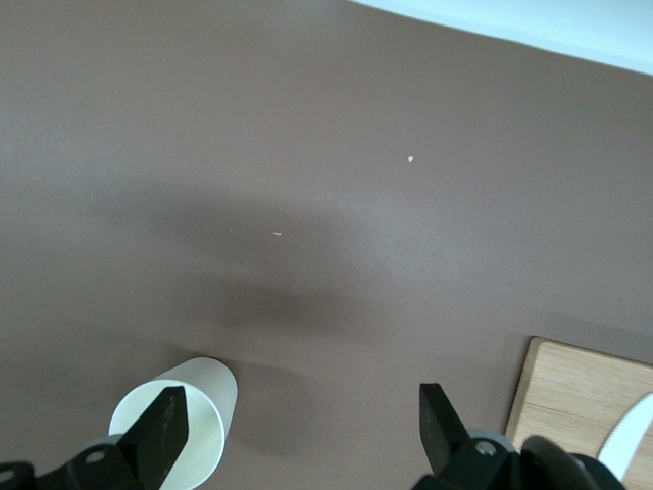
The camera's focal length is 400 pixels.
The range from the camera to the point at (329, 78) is 32 cm.
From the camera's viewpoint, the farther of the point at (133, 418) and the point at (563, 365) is the point at (563, 365).
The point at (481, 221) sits 32 cm from the camera.
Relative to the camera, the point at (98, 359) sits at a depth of 34 cm.
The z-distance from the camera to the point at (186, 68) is 33 cm.
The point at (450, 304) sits 33 cm from the camera.
